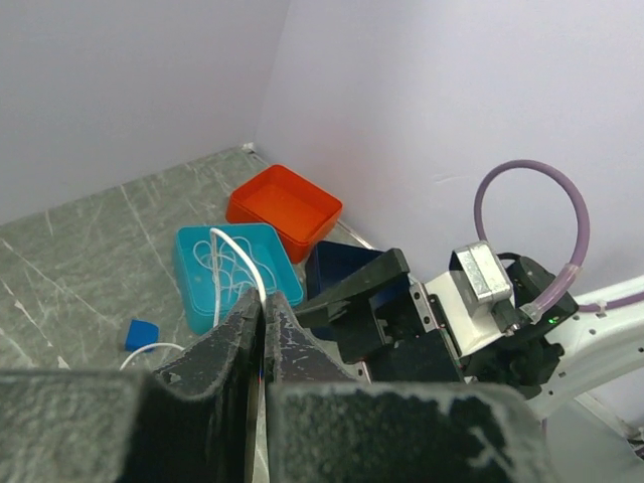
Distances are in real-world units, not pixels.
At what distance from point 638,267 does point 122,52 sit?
891mm

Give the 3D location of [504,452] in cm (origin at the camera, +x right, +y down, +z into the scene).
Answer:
(1.3, 1.5, 3.2)

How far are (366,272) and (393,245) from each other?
2.148 ft

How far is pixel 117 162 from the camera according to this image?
0.79 m

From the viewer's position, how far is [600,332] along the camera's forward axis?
1.399 feet

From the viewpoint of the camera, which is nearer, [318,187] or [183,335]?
[183,335]

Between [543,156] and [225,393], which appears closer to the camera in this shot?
[225,393]

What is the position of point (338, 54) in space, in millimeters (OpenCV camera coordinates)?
(31, -375, 879)

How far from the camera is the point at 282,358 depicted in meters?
0.08

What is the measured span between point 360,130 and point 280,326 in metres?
0.86

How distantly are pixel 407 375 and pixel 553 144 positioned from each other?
563mm

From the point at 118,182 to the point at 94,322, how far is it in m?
0.32

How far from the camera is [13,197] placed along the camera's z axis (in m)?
0.67

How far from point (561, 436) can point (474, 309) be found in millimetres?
624

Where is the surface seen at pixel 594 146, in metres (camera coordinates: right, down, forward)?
(0.412, -0.145, 0.696)

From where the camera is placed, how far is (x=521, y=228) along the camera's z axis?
0.81 meters

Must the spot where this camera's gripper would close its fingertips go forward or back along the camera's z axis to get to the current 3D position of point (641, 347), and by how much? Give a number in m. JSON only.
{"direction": "forward", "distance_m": 0.349}

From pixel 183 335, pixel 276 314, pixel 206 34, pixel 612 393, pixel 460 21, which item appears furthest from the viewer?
pixel 612 393

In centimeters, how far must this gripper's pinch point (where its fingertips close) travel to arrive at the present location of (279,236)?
67.0

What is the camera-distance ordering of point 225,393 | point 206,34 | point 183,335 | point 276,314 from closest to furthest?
point 225,393 → point 276,314 → point 183,335 → point 206,34

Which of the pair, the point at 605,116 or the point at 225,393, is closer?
the point at 225,393

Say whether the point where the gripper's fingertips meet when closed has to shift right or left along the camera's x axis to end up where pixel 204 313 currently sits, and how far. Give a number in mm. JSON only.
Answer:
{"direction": "left", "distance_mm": 155}

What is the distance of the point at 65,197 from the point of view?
2.457 feet

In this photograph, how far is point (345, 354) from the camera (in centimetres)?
37.2

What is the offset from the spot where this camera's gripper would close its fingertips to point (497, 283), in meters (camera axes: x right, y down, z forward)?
(0.131, 0.009, 0.141)

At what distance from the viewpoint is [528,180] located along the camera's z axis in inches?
30.34

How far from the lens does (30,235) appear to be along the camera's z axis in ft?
2.23
